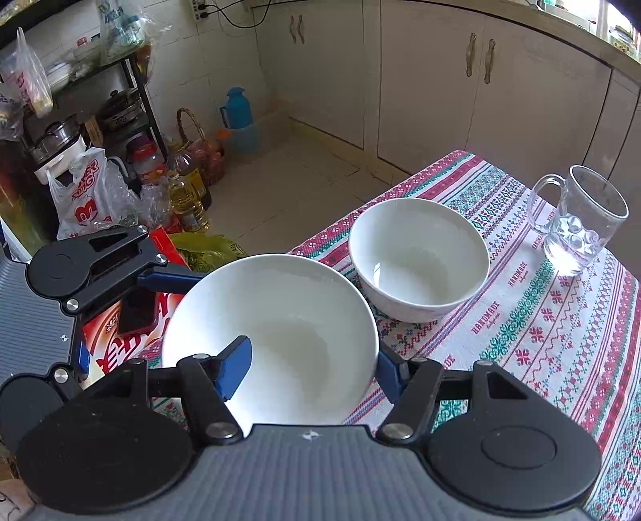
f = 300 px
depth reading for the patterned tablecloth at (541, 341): 19.8 cm.
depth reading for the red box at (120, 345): 37.8 cm.
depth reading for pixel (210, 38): 107.4 cm.
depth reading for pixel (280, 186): 127.1 cm.
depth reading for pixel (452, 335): 21.5 cm.
